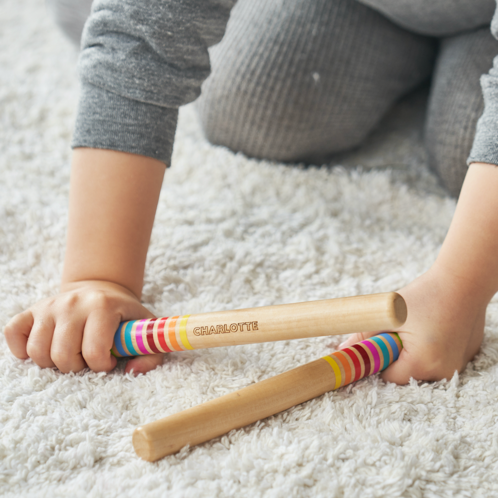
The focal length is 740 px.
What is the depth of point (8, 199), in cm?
60.0
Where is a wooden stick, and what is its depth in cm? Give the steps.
Pixel: (260, 324)
Opposite edges: (115, 340), (406, 308)
Size in pixels = √((406 − 115)² + (340 − 308)²) = 293 px
Actual size ≈ 16.5 cm
Depth = focal length × actual size / size in pixels = 740 × 16.5 / 293 = 41.7 cm
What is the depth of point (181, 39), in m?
0.504
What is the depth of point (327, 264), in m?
0.560
